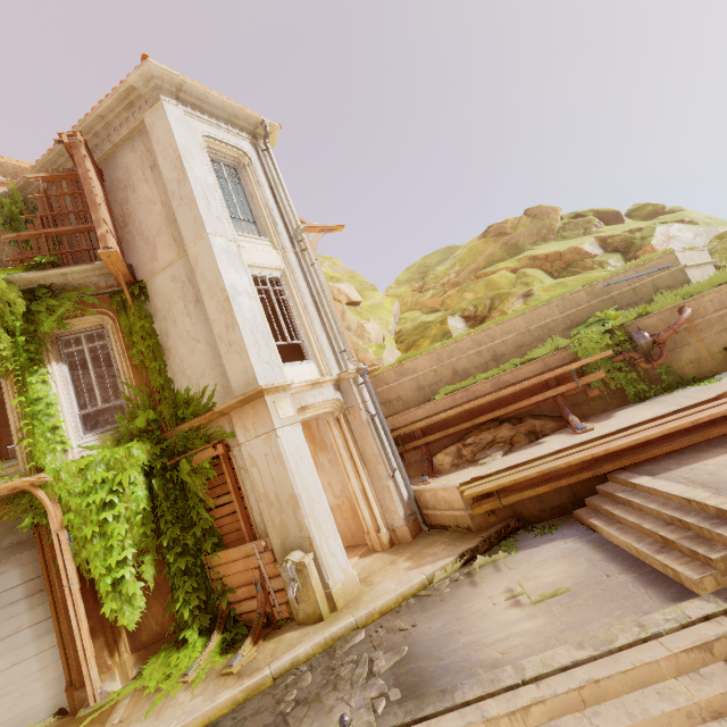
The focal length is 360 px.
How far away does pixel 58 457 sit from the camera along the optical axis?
7836mm

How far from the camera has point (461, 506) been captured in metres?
8.12

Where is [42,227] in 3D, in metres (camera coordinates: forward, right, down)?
(8.97, -7.92, -3.35)

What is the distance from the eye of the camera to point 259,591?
7371 millimetres

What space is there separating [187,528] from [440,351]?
8.60 m

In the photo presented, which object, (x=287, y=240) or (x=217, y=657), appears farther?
(x=287, y=240)

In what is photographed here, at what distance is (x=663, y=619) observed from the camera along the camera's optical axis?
4031 mm

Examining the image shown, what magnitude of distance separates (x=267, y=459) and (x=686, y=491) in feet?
23.2

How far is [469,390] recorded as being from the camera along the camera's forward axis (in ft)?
35.7

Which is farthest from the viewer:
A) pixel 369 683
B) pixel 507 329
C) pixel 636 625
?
pixel 507 329

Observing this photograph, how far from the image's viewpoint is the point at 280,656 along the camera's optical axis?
6.04 metres

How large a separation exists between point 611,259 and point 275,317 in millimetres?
16210

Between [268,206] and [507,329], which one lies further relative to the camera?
[507,329]

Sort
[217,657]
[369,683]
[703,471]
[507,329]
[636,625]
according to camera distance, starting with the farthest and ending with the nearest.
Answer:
[507,329] → [217,657] → [703,471] → [369,683] → [636,625]

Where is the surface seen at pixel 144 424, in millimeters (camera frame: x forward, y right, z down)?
(8422, -5066, 1408)

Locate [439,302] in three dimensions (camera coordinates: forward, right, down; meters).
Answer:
(22.72, 4.72, -3.80)

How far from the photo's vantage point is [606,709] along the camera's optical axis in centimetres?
360

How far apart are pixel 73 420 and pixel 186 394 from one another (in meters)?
2.62

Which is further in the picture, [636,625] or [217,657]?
[217,657]

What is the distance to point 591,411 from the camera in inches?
385

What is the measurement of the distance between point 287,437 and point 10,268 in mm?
7288

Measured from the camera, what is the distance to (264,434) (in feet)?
24.7

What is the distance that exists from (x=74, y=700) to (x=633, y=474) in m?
11.4
